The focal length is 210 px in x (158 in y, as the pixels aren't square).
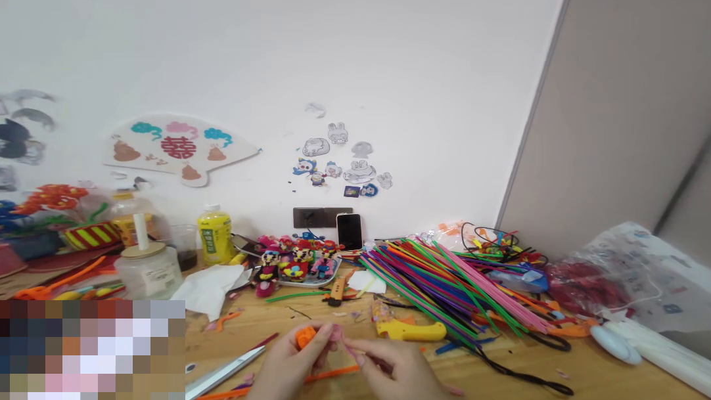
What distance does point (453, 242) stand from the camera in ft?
2.047

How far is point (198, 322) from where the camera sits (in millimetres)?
408

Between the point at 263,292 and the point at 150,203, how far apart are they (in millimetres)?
437

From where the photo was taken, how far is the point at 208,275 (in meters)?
0.510

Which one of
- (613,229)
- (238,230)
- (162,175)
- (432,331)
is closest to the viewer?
(432,331)

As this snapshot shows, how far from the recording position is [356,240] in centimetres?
71.8

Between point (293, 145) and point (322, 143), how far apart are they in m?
0.076

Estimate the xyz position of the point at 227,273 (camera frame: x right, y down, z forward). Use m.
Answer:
(-0.278, 0.213, 0.510)

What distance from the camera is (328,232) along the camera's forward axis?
0.647 metres

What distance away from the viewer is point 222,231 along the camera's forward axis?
55.6cm

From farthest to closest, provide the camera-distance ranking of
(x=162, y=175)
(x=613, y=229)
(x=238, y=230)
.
(x=238, y=230) → (x=162, y=175) → (x=613, y=229)

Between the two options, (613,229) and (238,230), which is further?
(238,230)

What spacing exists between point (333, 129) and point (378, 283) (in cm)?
51.4

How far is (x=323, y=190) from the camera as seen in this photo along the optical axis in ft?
2.022

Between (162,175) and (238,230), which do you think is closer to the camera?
(162,175)

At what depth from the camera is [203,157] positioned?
0.558 m

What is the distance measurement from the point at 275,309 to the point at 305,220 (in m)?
0.280

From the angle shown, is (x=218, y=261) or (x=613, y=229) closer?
(x=613, y=229)

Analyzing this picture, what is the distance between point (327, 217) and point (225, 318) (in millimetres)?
342

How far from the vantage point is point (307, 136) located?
1.815 feet

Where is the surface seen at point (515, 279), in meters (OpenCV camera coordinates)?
(0.368, 0.243, 0.457)

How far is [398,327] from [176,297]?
0.432 metres

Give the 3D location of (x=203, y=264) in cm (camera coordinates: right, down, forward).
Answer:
(-37.8, 21.4, 59.0)
